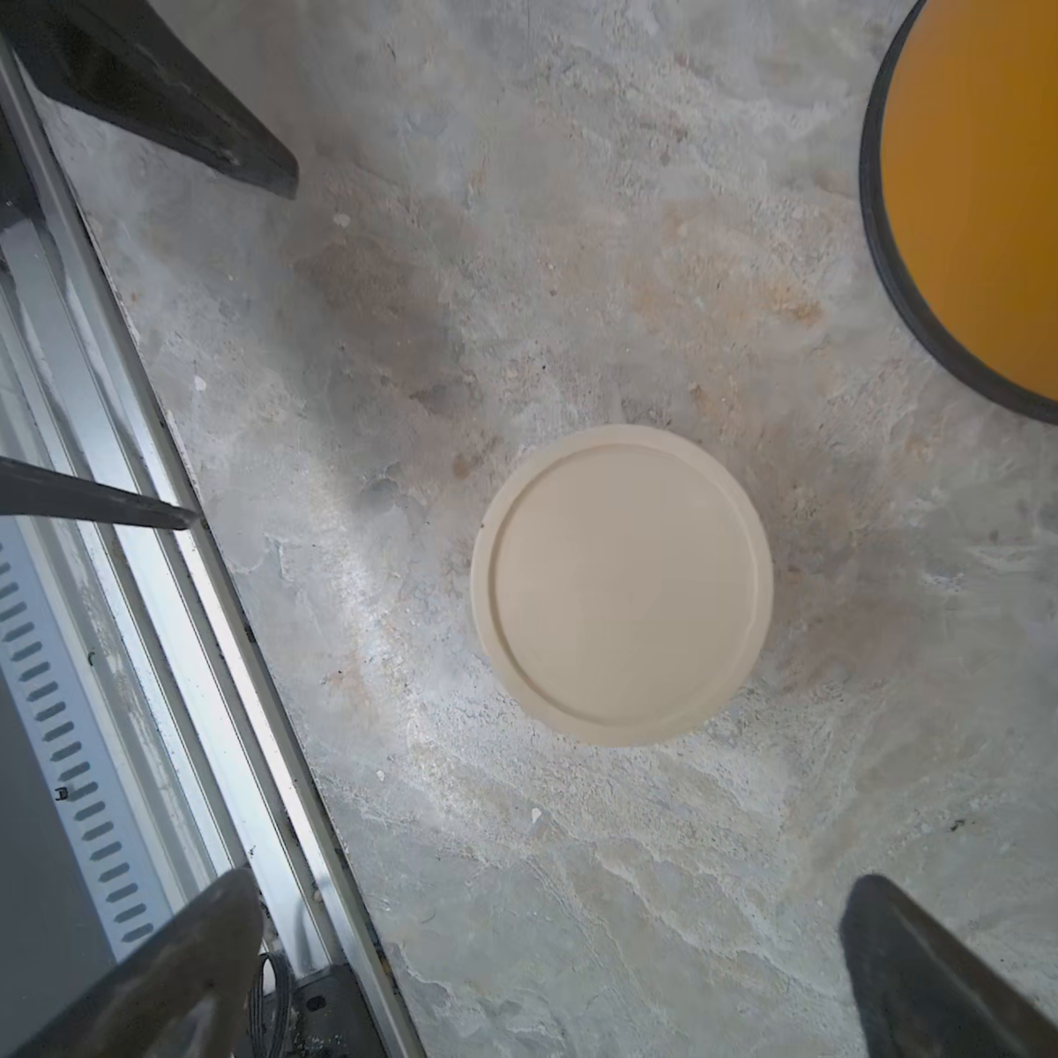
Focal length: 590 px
> Depth estimate for the round cream lid, please. In m, please.
The scene depth at the round cream lid is 0.161 m.
> width of the round cream lid? In m, please.
A gripper closing on the round cream lid needs an opening of about 0.081 m.
